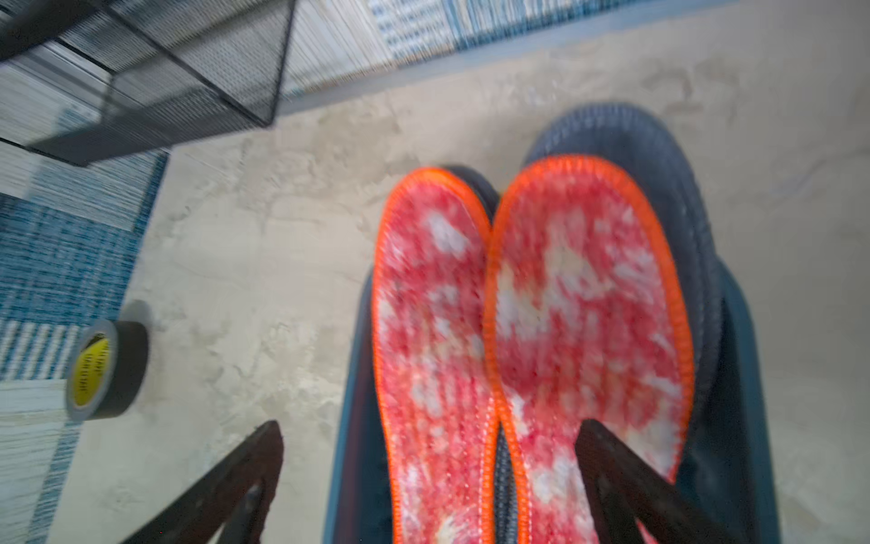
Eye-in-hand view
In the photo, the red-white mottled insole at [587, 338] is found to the right of the gripper.
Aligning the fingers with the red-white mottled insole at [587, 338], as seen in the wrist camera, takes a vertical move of 0.010 metres up.
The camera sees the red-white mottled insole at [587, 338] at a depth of 0.123 metres.
